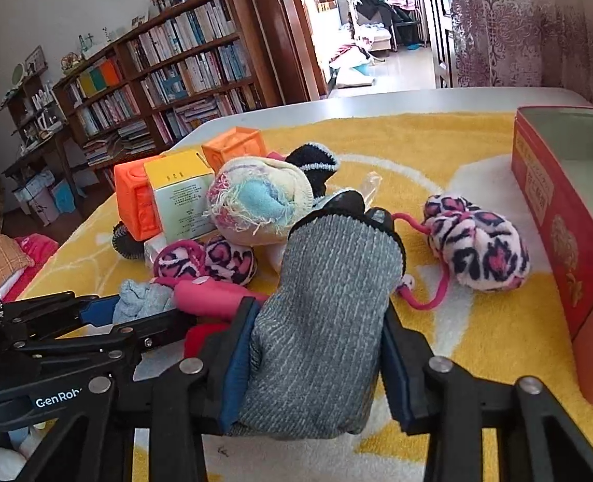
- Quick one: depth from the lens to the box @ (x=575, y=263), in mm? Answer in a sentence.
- From the look of it, the box @ (x=575, y=263) is 120 millimeters from the camera.
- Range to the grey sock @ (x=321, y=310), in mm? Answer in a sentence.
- Looking through the camera, the grey sock @ (x=321, y=310) is about 98 millimeters away.
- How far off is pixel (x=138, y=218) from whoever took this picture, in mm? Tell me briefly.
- The camera is separated from pixel (x=138, y=218) by 242 millimeters.
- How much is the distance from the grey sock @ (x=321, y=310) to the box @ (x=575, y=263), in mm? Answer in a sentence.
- Going straight from the grey sock @ (x=321, y=310) to the box @ (x=575, y=263) covers 141 millimeters.
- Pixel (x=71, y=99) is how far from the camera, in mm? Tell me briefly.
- From the lens, pixel (x=71, y=99) is about 1777 millimeters away.
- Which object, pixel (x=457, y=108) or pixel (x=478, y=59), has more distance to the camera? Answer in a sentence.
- Ranking pixel (x=457, y=108) and pixel (x=478, y=59) by depth, the farther comes out as pixel (x=478, y=59).
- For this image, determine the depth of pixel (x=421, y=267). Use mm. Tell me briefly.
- The distance from the camera to pixel (x=421, y=267) is 194 millimeters.
